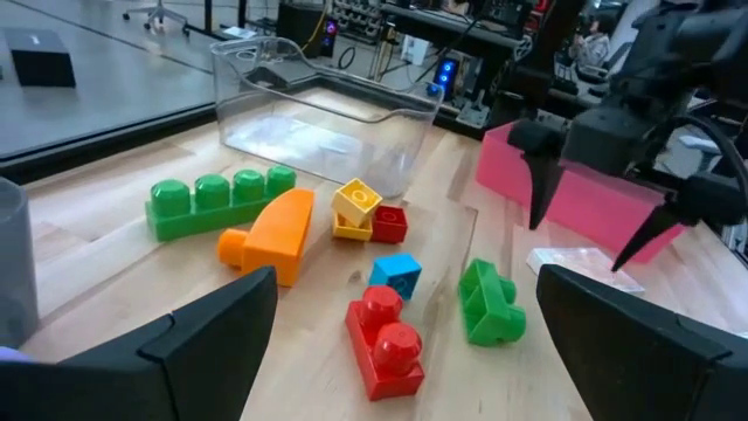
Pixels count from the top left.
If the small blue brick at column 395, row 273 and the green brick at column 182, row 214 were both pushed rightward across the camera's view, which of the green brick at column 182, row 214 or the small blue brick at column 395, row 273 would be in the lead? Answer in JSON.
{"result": "the small blue brick"}
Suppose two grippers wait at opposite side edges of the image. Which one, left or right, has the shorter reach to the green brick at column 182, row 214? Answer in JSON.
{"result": "left"}
